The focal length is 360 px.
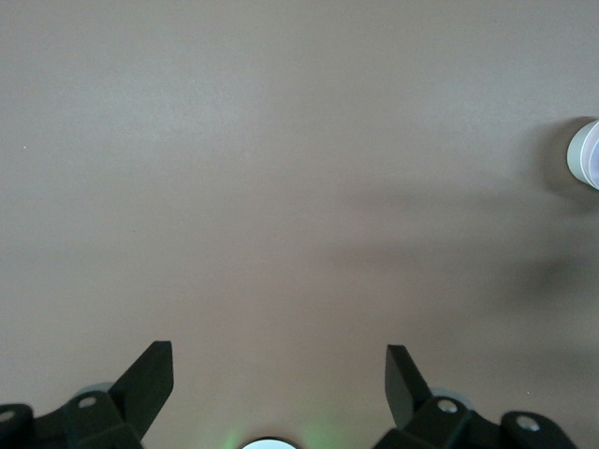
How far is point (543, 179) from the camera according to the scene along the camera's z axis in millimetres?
578

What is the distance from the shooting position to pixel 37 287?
1.989 feet

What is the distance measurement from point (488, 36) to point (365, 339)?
20.30 inches

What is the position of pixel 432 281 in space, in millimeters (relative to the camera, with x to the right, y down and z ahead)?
(219, 88, 608)

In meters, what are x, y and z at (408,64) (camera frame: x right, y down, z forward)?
(0.160, -0.248, 0.544)

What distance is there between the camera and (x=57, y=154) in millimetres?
564

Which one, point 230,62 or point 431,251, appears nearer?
point 230,62

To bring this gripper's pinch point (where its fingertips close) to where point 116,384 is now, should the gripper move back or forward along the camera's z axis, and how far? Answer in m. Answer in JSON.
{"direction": "back", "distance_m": 0.046}

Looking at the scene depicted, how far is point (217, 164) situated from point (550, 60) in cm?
53.2

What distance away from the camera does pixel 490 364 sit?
0.634m

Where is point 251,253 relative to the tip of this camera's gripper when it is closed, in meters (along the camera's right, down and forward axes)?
(-0.074, -0.022, 0.434)

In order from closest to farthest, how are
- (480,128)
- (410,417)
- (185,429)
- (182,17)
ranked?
(410,417) < (182,17) < (480,128) < (185,429)

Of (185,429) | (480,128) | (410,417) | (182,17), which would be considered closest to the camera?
(410,417)

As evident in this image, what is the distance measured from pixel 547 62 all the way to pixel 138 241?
27.53 inches

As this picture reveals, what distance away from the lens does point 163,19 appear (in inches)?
20.79

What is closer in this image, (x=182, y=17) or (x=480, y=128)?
(x=182, y=17)

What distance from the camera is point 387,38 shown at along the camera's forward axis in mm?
537

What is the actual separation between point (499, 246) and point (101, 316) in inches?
26.85

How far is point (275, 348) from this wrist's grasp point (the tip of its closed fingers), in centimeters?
49.0

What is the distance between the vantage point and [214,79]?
545 millimetres

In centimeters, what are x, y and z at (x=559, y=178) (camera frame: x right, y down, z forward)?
(41.3, -8.1, 57.8)

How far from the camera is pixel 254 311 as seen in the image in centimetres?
61.7

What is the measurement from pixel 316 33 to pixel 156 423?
71.8cm

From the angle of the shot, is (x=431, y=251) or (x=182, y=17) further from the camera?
(x=431, y=251)

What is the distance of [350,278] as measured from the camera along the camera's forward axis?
60.7 cm

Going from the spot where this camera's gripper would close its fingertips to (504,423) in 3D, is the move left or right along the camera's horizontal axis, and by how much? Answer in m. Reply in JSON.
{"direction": "right", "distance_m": 0.066}

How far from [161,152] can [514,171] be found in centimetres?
56.0
